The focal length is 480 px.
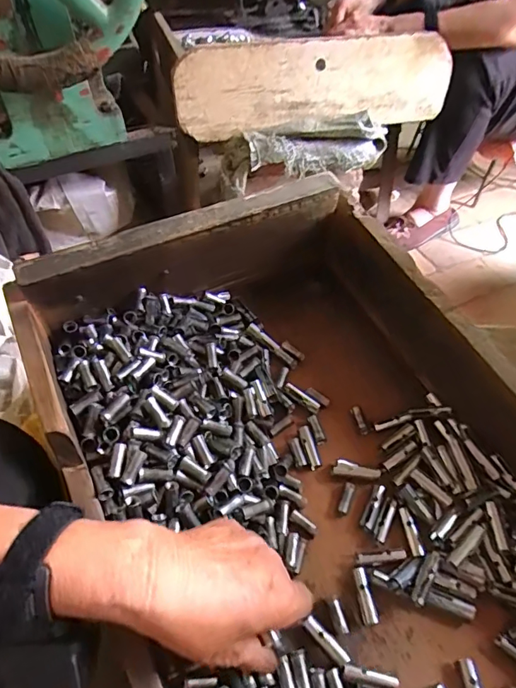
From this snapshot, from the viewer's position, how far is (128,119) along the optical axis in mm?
1060

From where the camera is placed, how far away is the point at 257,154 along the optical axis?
0.88 metres

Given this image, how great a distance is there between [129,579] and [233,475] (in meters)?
0.13

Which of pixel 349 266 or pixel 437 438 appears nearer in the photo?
pixel 437 438

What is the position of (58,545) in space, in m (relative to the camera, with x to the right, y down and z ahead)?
(-0.108, 0.109, 0.262)

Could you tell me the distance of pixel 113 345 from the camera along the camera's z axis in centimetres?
40.0

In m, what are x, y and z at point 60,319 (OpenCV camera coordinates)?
(-0.175, -0.022, 0.427)

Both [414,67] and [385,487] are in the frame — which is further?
[414,67]

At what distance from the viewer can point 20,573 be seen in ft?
0.82

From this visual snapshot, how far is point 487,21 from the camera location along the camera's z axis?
3.120ft

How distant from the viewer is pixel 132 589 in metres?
0.26

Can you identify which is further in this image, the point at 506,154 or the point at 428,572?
the point at 506,154

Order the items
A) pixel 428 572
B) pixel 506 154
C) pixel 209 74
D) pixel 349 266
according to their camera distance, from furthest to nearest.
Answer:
1. pixel 506 154
2. pixel 209 74
3. pixel 349 266
4. pixel 428 572

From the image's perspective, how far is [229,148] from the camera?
0.92 meters

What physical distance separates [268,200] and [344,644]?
36.4 cm

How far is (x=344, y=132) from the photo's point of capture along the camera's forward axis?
2.971ft

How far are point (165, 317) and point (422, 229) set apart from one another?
3.559 feet

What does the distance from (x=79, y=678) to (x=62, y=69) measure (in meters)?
0.74

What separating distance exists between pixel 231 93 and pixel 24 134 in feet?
1.17

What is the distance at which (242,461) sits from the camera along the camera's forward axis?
384 mm

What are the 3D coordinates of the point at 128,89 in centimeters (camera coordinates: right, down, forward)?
(-27.1, -53.1, 100.8)

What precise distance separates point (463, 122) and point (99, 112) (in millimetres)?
776

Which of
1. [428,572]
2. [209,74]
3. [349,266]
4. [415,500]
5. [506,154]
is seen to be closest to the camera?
[428,572]
